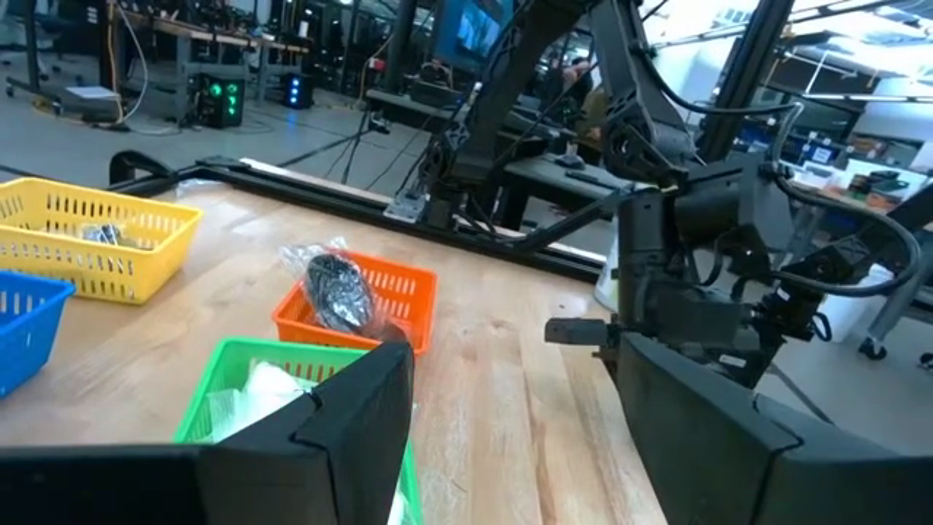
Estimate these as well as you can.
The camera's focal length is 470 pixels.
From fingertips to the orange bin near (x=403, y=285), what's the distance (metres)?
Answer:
0.372 meters
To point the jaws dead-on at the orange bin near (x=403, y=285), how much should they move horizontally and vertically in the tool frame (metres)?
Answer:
0.079 meters to the left, then 0.122 meters down
